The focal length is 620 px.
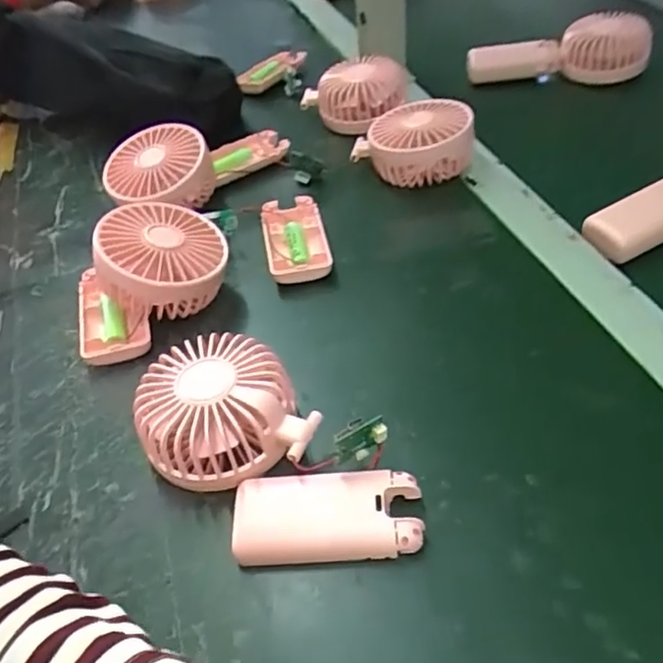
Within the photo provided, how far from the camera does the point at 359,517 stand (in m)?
0.306

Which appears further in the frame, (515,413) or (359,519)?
(515,413)

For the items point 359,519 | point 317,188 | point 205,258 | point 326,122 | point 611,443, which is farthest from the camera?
point 326,122

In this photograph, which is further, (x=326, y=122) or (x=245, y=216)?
(x=326, y=122)

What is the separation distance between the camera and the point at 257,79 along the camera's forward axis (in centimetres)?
67.4

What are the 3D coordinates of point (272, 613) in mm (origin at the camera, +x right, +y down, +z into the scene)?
(-28, 134, 294)

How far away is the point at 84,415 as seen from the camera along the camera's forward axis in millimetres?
390

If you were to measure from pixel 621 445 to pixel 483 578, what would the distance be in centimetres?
11.1

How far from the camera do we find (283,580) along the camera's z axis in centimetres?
30.8

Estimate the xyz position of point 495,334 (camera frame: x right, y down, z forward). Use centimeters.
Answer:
(10.5, 0.2, 39.4)

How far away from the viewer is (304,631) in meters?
0.285

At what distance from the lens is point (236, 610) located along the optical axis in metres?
0.297

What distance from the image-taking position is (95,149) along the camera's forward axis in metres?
0.612

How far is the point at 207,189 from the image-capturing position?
1.751ft

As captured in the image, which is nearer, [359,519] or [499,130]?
[359,519]

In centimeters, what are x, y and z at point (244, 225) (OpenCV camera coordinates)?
(-7.0, -8.4, 49.3)

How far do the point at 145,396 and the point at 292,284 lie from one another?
0.154 m

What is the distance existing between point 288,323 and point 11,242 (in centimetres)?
26.5

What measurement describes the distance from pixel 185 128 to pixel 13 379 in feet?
0.788

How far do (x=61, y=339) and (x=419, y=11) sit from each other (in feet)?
2.588

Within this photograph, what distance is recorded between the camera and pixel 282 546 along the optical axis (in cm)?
30.5

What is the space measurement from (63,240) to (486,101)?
1.511 feet

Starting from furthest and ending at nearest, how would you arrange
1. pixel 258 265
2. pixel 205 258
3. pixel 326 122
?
pixel 326 122
pixel 258 265
pixel 205 258
